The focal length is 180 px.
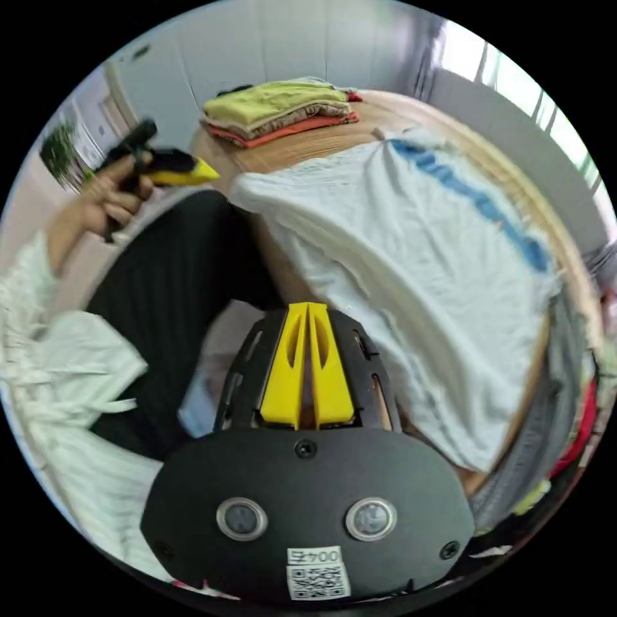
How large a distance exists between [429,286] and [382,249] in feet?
0.293

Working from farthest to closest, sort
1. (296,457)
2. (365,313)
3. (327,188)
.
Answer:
(327,188) → (365,313) → (296,457)

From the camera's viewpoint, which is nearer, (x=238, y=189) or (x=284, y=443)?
(x=284, y=443)

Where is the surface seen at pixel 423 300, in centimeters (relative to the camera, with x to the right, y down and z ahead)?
(14.8, -1.7, 20.9)

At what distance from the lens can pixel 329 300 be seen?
0.234m

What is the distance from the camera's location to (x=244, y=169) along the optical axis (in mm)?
304

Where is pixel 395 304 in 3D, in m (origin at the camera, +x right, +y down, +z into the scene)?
(0.117, -0.012, 0.230)

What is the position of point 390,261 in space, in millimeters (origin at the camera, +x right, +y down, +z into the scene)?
(108, -69, 223)

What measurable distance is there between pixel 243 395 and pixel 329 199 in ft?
1.032

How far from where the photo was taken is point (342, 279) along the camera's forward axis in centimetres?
24.2

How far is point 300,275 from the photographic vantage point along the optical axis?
0.859 feet

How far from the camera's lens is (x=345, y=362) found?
0.256 feet

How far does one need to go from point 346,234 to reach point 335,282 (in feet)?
0.230

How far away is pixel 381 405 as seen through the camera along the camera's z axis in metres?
0.063

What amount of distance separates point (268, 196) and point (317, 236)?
10.8cm

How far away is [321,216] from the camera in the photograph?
0.239m

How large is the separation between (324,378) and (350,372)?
11mm

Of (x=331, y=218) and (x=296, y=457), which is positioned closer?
(x=296, y=457)

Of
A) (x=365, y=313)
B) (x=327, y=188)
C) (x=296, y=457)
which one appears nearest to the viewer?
(x=296, y=457)

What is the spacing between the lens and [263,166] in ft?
0.988

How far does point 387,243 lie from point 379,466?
0.276 m

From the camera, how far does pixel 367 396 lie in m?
0.064

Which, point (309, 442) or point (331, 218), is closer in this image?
point (309, 442)
